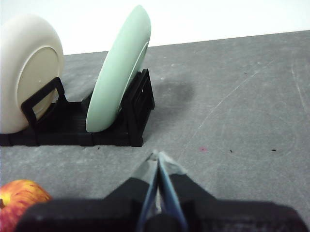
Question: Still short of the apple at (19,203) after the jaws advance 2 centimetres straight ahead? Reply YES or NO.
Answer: YES

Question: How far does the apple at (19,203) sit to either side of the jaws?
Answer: Just about 12.1 centimetres to the left.

